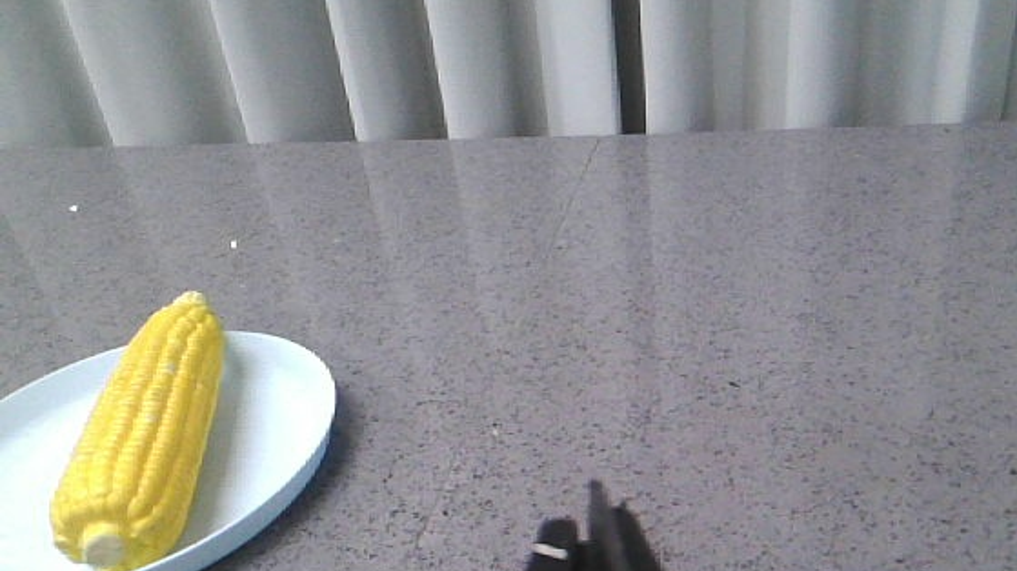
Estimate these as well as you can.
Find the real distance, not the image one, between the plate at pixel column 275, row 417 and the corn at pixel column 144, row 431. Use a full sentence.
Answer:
The plate at pixel column 275, row 417 and the corn at pixel column 144, row 431 sit about 7.4 centimetres from each other.
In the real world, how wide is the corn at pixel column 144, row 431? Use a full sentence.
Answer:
In reality, the corn at pixel column 144, row 431 is 4.9 centimetres wide.
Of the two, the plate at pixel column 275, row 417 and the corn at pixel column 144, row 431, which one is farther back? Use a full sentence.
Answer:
Of the plate at pixel column 275, row 417 and the corn at pixel column 144, row 431, the more remote from the camera is the plate.
